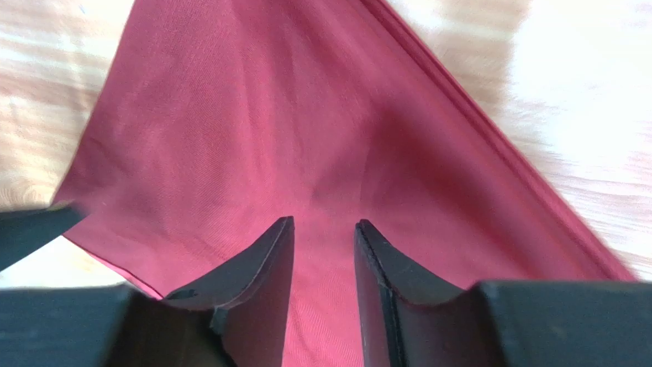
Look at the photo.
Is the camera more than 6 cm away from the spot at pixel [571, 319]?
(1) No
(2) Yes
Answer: (1)
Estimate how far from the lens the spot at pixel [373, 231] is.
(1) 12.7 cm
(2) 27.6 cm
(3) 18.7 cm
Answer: (1)
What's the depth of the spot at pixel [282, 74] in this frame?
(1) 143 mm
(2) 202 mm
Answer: (1)
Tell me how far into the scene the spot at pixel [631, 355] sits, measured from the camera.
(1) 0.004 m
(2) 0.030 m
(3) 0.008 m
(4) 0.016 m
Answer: (2)
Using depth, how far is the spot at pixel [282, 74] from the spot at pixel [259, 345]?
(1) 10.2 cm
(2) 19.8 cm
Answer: (1)
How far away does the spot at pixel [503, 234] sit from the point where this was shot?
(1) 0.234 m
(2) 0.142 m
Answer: (2)
